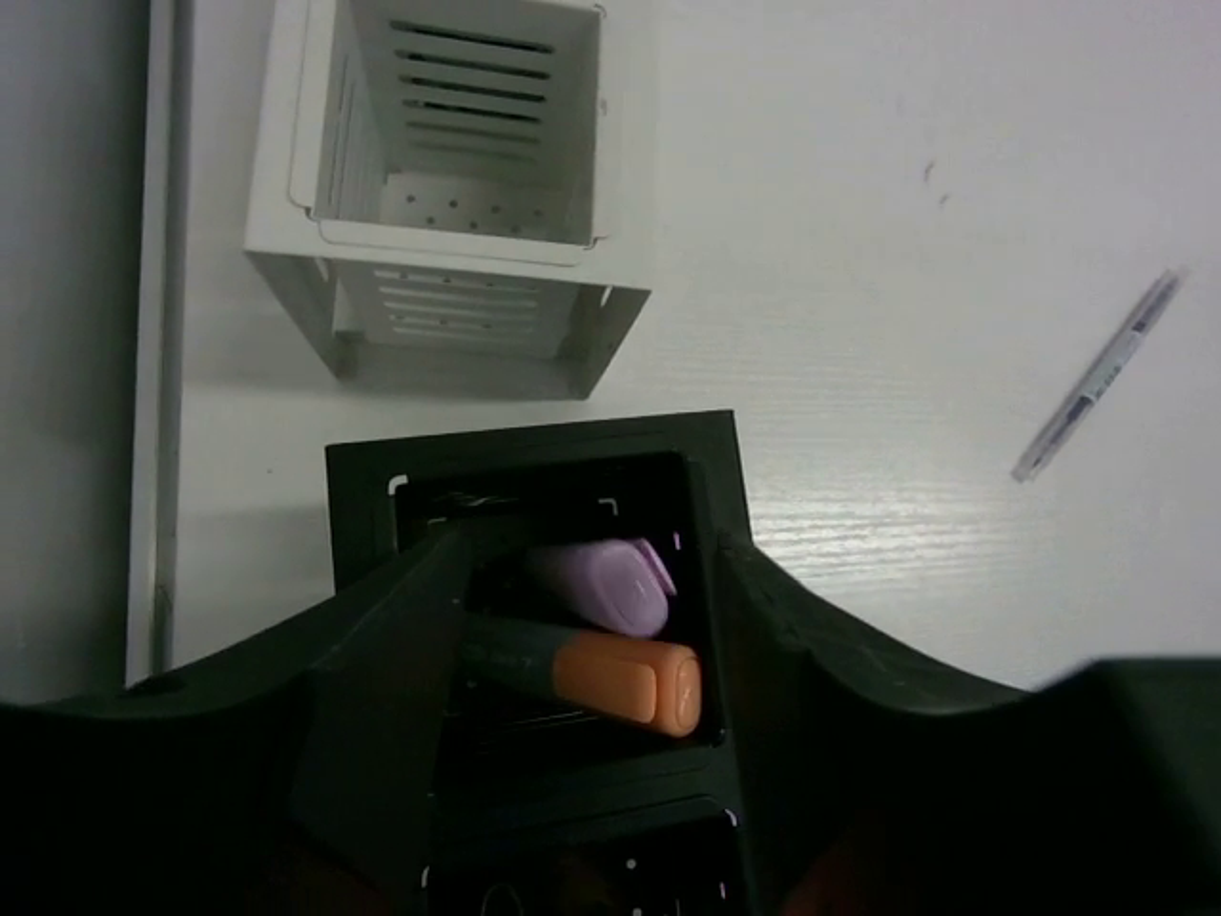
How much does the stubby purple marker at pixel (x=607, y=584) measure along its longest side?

Approximately 0.038 metres.

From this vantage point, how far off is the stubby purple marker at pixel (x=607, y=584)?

Approximately 0.198 metres.

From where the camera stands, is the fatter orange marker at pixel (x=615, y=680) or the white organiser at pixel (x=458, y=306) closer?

The fatter orange marker.

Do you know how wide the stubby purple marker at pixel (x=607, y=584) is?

Approximately 0.024 metres.

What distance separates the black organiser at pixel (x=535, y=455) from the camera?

Approximately 0.191 metres.

